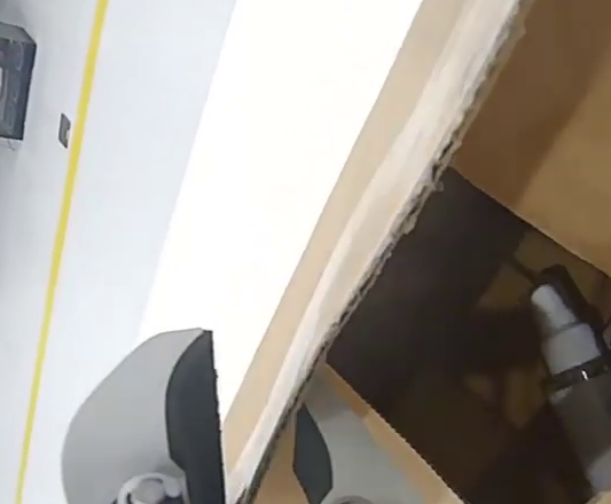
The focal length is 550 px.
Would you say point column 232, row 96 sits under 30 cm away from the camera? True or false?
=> false
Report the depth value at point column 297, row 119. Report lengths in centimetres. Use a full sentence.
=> Measured from the camera, point column 297, row 119 is 48.9 cm away.
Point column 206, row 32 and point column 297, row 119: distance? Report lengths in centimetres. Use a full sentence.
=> The distance from point column 206, row 32 to point column 297, row 119 is 134.2 cm.
